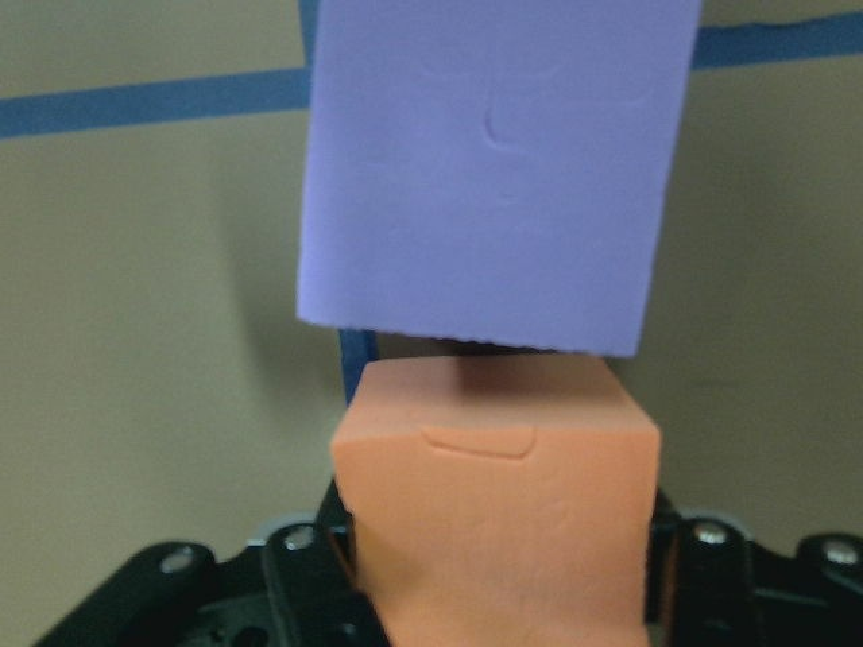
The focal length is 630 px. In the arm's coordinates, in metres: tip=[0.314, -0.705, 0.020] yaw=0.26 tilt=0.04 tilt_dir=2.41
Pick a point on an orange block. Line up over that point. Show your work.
Orange block: pixel (495, 500)
Where the gripper would land: (488, 474)
Offset right in the picture ≈ 0.000 m
Offset up in the picture ≈ 0.013 m (as if seen from straight overhead; perspective puts the point's pixel below the landing spot)
Picture right, in the arm's axes = (cos(yaw), sin(yaw)) = (cos(0.26), sin(0.26)) = (0.966, 0.257)
Picture up, in the arm's axes = (-sin(yaw), cos(yaw)) = (-0.257, 0.966)
Move = offset right · picture right + offset up · picture up = 0.000 · (0.966, 0.257) + 0.013 · (-0.257, 0.966) = (-0.003, 0.013) m
Target = tip + move = (0.314, -0.705) + (-0.003, 0.013) = (0.311, -0.692) m
Distance to move = √((-0.003)² + 0.013²) = 0.013 m
Lined up to begin with (within 0.02 m)? 0.013 < 0.02, so yes
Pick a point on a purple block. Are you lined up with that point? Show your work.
Purple block: pixel (492, 169)
Where the gripper would land: (488, 474)
Offset right in the picture ≈ -0.001 m
Offset up in the picture ≈ 0.072 m
Picture right, in the arm's axes = (cos(yaw), sin(yaw)) = (cos(0.26), sin(0.26)) = (0.966, 0.257)
Picture up, in the arm's axes = (-sin(yaw), cos(yaw)) = (-0.257, 0.966)
Move = offset right · picture right + offset up · picture up = -0.001 · (0.966, 0.257) + 0.072 · (-0.257, 0.966) = (-0.019, 0.069) m
Target = tip + move = (0.314, -0.705) + (-0.019, 0.069) = (0.295, -0.636) m
Distance to move = √((-0.019)² + 0.069²) = 0.072 m
Lined up (within 0.02 m)? 0.072 ≥ 0.02, so no
